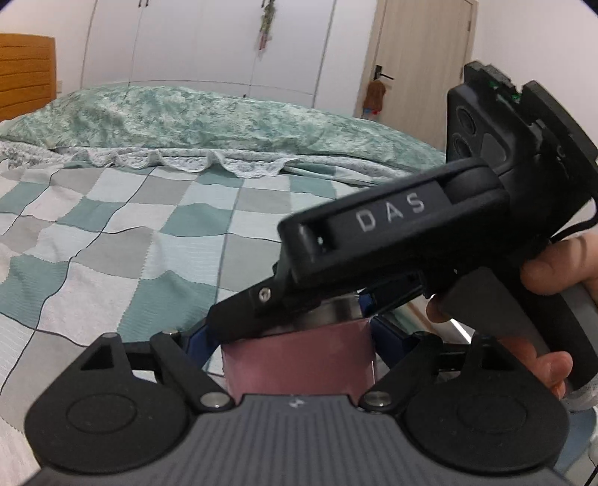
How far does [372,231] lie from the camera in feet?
0.22

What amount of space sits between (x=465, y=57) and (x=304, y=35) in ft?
4.44

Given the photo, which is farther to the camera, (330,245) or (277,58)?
(277,58)

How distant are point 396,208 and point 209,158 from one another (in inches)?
23.48

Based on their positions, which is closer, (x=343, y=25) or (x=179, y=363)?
(x=179, y=363)

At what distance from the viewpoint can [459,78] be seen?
1675 millimetres

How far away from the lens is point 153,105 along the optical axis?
677mm

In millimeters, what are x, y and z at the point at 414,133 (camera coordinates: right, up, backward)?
(884, 901, -1890)

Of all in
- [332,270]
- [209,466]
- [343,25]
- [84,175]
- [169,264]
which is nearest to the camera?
[209,466]

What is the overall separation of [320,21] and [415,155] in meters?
1.37

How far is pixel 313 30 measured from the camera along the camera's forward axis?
4.611ft

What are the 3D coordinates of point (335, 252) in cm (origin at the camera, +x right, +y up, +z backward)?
(0.9, 0.0, -6.7)

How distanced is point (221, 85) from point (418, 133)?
4.852ft

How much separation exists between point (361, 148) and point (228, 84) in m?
1.29

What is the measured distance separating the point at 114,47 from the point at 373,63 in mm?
1808

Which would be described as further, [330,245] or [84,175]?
[84,175]

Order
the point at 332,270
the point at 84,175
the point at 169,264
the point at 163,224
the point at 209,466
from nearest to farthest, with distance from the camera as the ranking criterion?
the point at 209,466, the point at 332,270, the point at 169,264, the point at 163,224, the point at 84,175

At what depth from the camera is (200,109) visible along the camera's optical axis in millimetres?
713

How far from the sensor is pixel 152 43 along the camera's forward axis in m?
1.26

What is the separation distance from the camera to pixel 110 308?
21.8cm

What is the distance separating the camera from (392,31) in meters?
1.45

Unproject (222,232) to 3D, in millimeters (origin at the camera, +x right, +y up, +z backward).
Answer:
(-105, 25, -371)

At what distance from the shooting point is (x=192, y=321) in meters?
0.23
